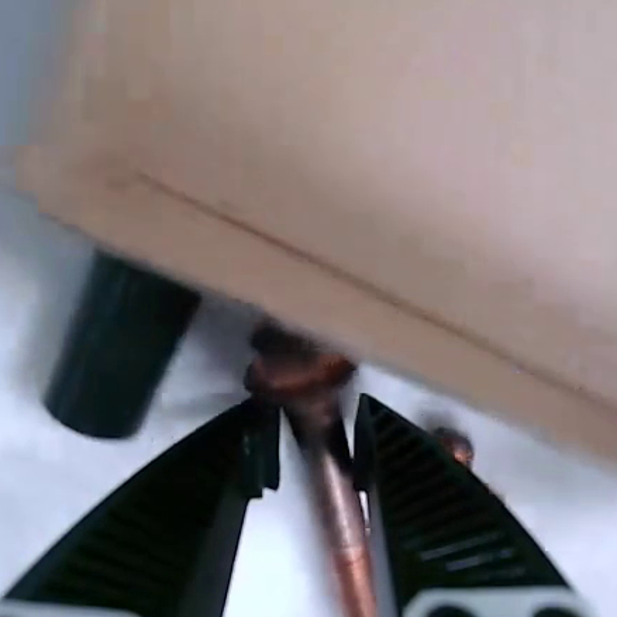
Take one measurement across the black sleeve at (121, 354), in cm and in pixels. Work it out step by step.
Actual size ≈ 1.7 cm
Endpoints: (64, 330), (164, 373)
Apparent size = √((164 − 64)² + (373 − 330)²) = 109 px
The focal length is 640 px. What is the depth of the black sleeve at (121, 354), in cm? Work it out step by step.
Distance = focal length × actual size / apparent size = 640 × 1.7 / 109 = 10.0 cm
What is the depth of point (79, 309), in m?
0.100
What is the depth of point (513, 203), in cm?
11.2
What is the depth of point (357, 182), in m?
0.108
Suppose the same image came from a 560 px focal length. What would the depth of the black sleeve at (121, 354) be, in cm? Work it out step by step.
Distance = focal length × actual size / apparent size = 560 × 1.7 / 109 = 8.7 cm
